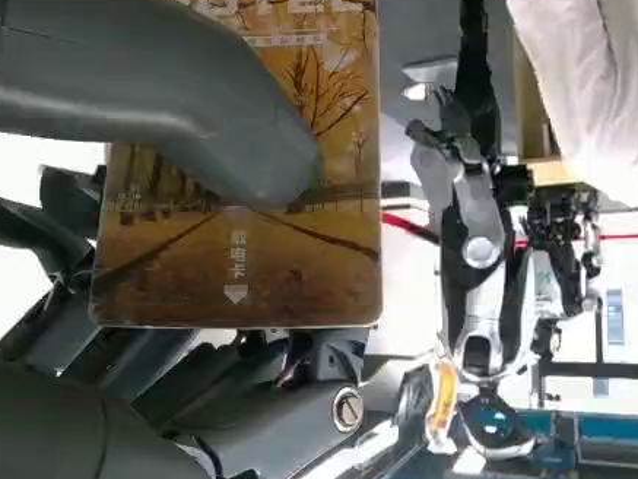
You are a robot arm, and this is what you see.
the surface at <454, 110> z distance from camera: 1.74 m
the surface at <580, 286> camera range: 3.67 m
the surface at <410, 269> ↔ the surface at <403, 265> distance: 0.09 m
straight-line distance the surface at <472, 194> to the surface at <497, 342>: 0.40 m
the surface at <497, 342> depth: 1.69 m
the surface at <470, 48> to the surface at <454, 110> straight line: 0.29 m
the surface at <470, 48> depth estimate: 1.91 m
